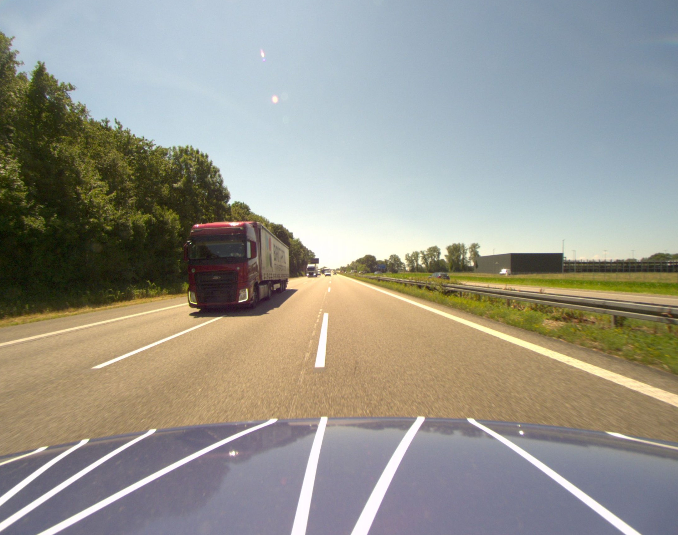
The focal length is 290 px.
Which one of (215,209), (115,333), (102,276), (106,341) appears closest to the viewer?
(106,341)

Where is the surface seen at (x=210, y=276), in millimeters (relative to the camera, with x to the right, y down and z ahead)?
(-5094, 363, 10942)

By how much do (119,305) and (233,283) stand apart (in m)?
9.24

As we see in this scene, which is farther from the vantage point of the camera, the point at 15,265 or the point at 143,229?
the point at 143,229

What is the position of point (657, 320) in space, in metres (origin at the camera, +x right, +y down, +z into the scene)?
(6.73, 1.15, 6.43)

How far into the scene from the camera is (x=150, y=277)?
23.0 m

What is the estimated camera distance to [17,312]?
11.2 meters

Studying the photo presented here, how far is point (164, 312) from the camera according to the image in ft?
39.8

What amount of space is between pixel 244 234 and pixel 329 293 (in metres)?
10.1

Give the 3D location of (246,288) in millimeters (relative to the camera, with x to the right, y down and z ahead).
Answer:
(-3723, 870, 11201)

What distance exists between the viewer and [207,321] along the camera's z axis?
970 centimetres

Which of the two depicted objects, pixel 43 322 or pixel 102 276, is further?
pixel 102 276

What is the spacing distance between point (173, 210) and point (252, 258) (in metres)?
24.0

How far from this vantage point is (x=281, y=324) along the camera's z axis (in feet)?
29.6

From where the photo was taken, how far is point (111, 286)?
18408 mm

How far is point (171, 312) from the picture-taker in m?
12.3

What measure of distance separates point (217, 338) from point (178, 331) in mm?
1956

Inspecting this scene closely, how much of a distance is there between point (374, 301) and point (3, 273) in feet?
57.7

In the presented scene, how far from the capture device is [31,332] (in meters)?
8.36

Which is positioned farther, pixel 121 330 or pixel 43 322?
pixel 43 322

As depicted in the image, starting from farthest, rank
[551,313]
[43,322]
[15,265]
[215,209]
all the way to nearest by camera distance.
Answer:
[215,209] → [15,265] → [43,322] → [551,313]

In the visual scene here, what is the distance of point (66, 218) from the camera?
15699 mm

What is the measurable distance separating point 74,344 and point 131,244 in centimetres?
1719
